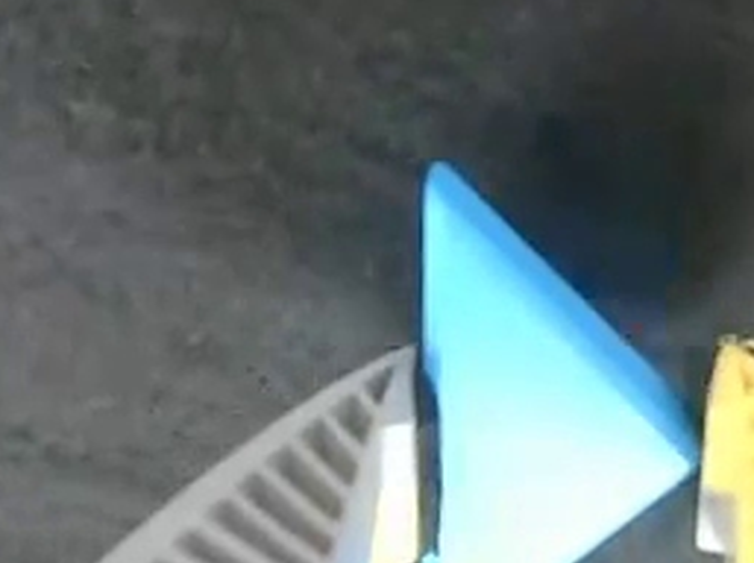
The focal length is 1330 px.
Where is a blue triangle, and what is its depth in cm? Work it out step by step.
Pixel: (567, 438)
Edges: (442, 416), (689, 418)
Apparent span = √((689 − 442)² + (418 − 416)²) = 247 px
Actual span ≈ 2.2 cm
Distance = focal length × actual span ÷ apparent span = 1330 × 2.2 ÷ 247 = 11.8 cm
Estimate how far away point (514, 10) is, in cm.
11.4
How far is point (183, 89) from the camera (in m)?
0.117
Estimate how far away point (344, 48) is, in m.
0.116
